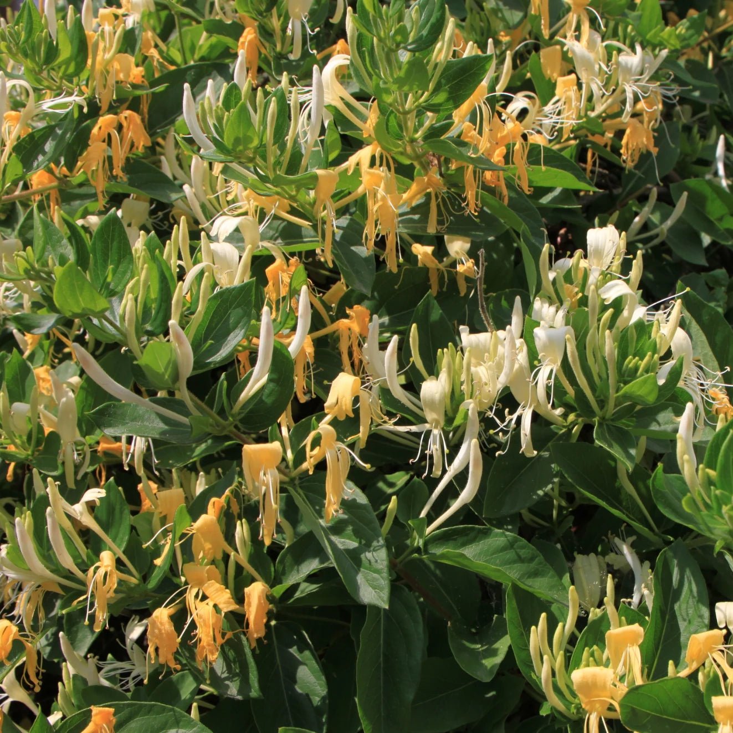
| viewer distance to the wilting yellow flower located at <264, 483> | 39 centimetres |
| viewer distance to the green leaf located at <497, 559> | 41 centimetres |
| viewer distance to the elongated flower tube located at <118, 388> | 40 centimetres |
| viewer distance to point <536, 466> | 44 centimetres |
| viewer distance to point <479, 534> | 42 centimetres |
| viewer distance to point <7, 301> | 50 centimetres |
